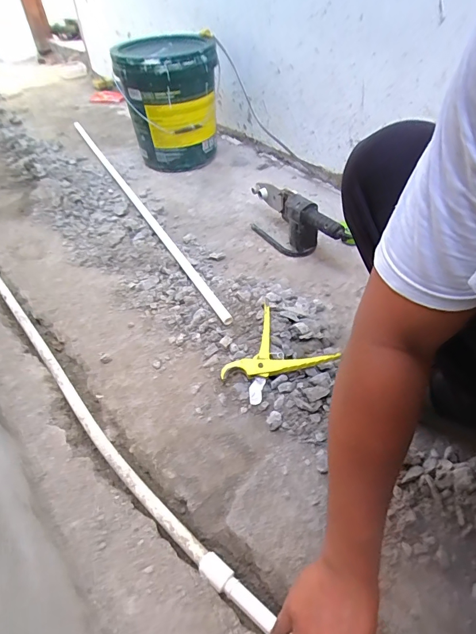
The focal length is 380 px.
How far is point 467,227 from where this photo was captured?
0.262m

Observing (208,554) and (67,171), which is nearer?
(208,554)

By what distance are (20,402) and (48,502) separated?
20.4cm

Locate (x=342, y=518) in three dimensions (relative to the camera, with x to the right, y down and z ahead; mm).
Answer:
(101, 195, 366)

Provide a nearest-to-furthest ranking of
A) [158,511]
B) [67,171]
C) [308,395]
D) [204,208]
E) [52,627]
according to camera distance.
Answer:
[52,627]
[158,511]
[308,395]
[204,208]
[67,171]

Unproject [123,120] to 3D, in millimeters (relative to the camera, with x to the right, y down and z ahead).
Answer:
(-463, -797, 1537)

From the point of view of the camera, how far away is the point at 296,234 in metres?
0.870

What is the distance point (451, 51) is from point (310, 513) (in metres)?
0.912

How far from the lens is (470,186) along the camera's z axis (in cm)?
24.9

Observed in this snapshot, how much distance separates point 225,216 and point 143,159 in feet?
1.463

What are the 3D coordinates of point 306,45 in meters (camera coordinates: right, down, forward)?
(0.180, -0.717, 0.999)

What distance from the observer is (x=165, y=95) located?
1068 millimetres

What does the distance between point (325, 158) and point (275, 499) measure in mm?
954

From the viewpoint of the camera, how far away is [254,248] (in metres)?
0.938

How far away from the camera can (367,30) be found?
885 millimetres

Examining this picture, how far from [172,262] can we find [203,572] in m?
0.604

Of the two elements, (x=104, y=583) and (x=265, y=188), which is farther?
(x=265, y=188)

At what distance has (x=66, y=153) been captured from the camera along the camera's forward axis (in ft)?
4.315

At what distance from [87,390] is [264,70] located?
106.7 centimetres

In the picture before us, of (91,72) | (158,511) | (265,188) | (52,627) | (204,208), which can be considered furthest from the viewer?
(91,72)

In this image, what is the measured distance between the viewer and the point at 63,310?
804mm

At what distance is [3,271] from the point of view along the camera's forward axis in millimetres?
912

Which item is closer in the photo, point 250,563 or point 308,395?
point 250,563
